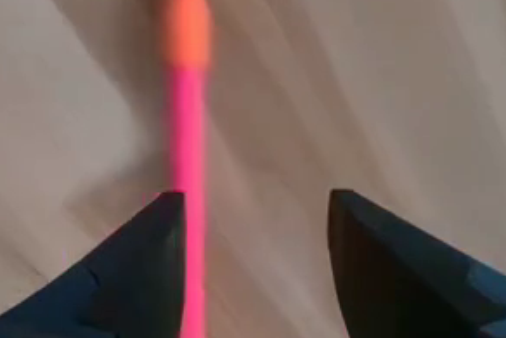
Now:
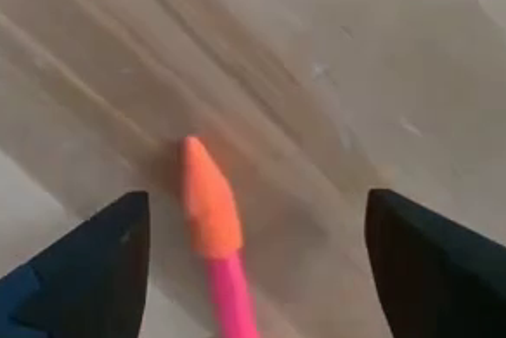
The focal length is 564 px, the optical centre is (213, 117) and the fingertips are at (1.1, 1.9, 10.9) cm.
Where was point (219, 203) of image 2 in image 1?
[194, 25]
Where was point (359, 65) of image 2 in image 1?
out of view
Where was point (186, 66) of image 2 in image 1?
out of view
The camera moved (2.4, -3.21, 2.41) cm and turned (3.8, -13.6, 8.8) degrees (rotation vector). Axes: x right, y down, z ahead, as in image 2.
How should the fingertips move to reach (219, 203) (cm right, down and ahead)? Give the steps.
Same point in image 1: (194, 25)
Lens distortion: small
With the camera's turn undone = (194, 25) rotated by (-3.8, 13.6, -8.8) degrees = (317, 55)
Disparity in y = 55 − 203 = -148 px
Pixels from centre = 55 − 117 = -62 px
Depth = (focal length × move down − pixels from centre × move ahead) ÷ disparity = (564 × (-3.21) − (-62) × 2.41) ÷ (-148) = (-1810.44 − (-149.42)) ÷ (-148) = -1661.02 ÷ (-148) = 11.2 cm
Right of the camera = (x − centre x) × depth ÷ focal length = (219 − 213) × 11.2 ÷ 564 = 0.1 cm
Down from the camera = (y − centre y) × depth ÷ focal length = (203 − 117) × 11.2 ÷ 564 = 1.7 cm
From the fingertips = (right, down, depth) − fingertips = (0.1, 1.7, 11.2) − (1.1, 1.9, 10.9) = (-1.0, -0.2, 0.3) cm
Between the fingers? yes
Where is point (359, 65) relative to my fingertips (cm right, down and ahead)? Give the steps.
Same point in image 1: out of view, so can't triangulate
Depth ≈ 11.0 cm
Right of the camera = (x − centre x) × depth ÷ focal length = (359 − 213) × 11.0 ÷ 564 = 2.8 cm
Down from the camera = (y − centre y) × depth ÷ focal length = (65 − 117) × 11.0 ÷ 564 = -1.0 cm
From the fingertips = (right, down, depth) − fingertips = (2.8, -1.0, 11.0) − (1.1, 1.9, 10.9) = (1.7, -2.9, 0.1) cm
Between the fingers? no
